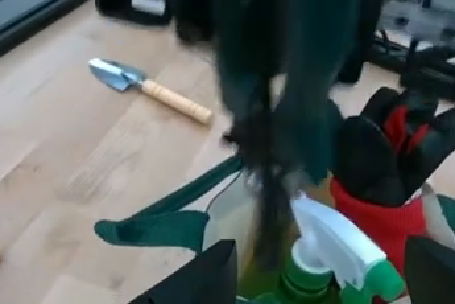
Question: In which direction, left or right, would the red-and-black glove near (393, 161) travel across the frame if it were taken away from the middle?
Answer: right

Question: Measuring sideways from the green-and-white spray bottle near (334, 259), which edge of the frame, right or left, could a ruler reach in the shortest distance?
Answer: right

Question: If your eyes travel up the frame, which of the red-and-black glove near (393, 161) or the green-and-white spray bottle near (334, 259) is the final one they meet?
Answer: the red-and-black glove

